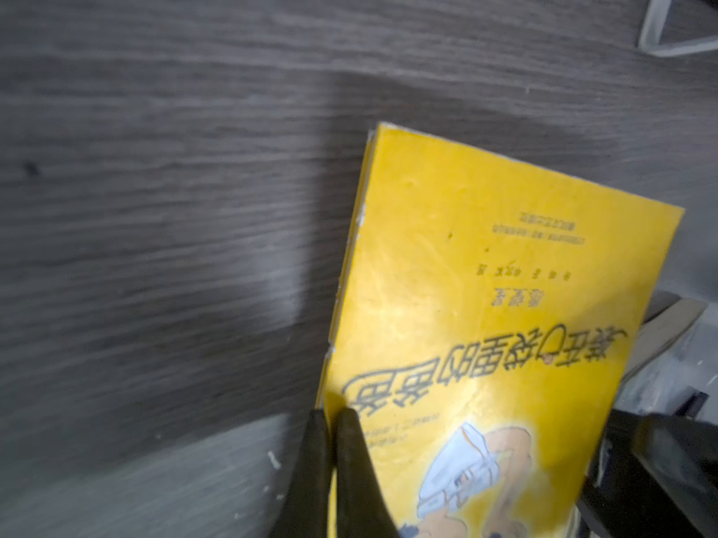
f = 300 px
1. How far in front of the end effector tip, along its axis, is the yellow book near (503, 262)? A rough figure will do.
22 millimetres
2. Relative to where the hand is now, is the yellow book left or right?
Right
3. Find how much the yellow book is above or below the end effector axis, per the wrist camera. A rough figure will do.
Up 44 millimetres
